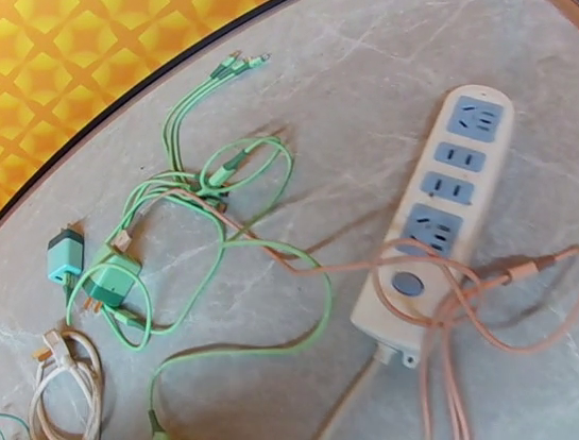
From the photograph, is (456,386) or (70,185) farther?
(70,185)

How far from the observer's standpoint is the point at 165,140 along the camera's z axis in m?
0.45

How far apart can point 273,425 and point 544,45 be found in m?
0.37

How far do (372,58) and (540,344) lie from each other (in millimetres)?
272

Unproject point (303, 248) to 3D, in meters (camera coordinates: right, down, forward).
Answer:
(0.010, 0.021, 0.330)

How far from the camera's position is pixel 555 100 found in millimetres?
290

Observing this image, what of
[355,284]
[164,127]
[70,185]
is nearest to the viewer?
[355,284]

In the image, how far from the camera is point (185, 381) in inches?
12.98

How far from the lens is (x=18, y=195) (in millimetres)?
583

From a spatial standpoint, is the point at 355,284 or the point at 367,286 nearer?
the point at 367,286

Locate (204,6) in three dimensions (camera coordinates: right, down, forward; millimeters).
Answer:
(-105, -248, 468)

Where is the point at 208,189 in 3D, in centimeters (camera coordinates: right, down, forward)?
(-7.0, -2.7, 38.6)

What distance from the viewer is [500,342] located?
8.99 inches

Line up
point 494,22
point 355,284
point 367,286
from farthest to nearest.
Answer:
point 494,22, point 355,284, point 367,286

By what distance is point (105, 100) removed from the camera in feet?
1.73

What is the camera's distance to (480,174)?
26.5cm

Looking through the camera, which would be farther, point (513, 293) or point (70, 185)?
point (70, 185)

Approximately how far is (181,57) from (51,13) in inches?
7.05

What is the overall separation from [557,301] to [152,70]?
1.640 feet

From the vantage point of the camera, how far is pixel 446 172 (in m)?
0.28

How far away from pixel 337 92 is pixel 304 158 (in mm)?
68

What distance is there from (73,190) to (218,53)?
0.23m

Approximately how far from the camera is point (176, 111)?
45.8 cm
